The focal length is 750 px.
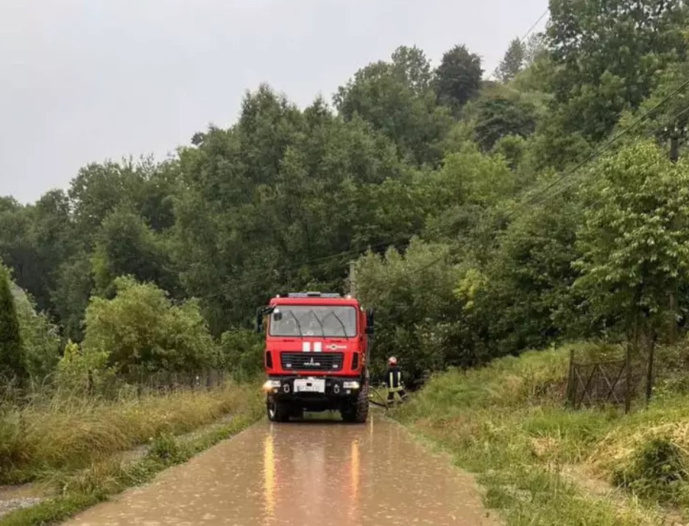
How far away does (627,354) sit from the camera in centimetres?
1309

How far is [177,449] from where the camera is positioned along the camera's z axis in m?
11.4

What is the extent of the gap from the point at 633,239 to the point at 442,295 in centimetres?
1403

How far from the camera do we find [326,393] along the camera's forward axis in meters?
17.3

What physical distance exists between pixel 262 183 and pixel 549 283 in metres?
27.0

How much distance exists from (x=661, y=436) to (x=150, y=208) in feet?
218

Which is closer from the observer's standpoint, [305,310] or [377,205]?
[305,310]

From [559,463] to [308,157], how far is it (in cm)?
3689

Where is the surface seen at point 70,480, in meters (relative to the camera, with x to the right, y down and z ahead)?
(-3.15, 2.50, 8.64)

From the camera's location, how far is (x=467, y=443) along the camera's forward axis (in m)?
12.4

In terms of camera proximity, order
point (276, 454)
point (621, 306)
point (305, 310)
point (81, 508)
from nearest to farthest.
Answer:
1. point (81, 508)
2. point (276, 454)
3. point (621, 306)
4. point (305, 310)

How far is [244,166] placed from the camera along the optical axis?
45344mm

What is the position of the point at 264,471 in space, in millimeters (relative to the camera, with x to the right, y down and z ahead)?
(-1102, 2880, 10375)

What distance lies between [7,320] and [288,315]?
6.28 m

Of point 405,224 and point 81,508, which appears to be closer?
point 81,508

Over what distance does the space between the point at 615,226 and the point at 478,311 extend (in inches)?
415

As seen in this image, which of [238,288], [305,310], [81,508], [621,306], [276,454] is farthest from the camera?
[238,288]

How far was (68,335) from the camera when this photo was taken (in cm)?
5938

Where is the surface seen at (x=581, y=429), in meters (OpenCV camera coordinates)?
(3.59, 2.52, 11.35)

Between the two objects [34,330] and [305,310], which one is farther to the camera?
[34,330]

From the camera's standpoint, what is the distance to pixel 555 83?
48.0m

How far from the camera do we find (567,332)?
20.5 metres

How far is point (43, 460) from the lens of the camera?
963 centimetres
